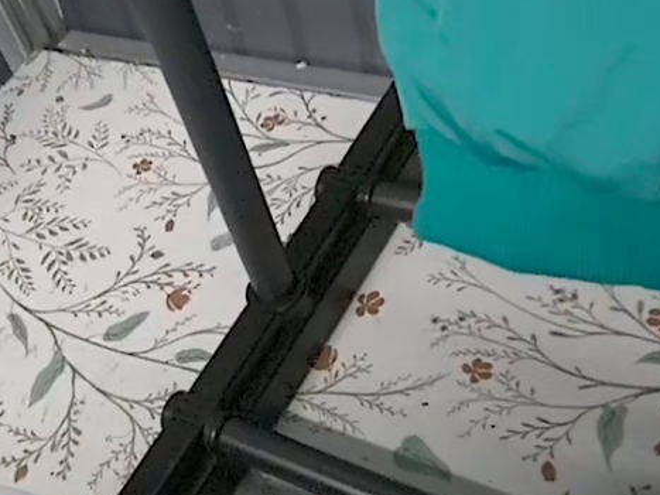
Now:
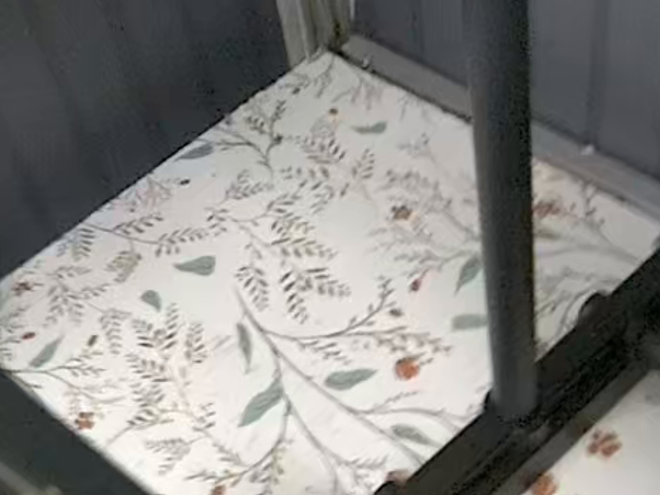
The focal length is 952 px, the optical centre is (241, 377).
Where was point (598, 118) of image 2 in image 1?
[300, 35]
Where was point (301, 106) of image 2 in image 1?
[28, 104]
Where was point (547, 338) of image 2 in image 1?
[288, 222]
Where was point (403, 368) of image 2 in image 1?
[174, 300]
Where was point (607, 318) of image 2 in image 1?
[338, 186]
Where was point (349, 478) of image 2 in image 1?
[145, 414]
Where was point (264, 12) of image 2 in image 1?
out of view
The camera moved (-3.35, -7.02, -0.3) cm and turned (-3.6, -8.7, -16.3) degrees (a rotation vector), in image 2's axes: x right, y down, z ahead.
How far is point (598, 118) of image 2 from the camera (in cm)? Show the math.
Match in image 1: (300, 35)
Lens distortion: small, but non-square pixels can throw off triangulation
Depth ≈ 64.7 cm
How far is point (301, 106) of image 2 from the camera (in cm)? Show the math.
Match in image 1: (28, 104)
Lens distortion: small, but non-square pixels can throw off triangulation
Depth ≈ 74.1 cm
